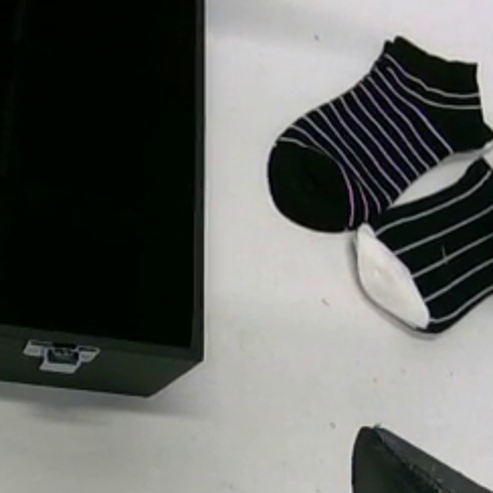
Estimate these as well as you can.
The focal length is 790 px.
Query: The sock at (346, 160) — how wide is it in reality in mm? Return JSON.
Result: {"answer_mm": 74}
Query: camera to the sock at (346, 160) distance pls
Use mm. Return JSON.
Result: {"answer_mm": 509}
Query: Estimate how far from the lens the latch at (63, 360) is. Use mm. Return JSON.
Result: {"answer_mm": 340}
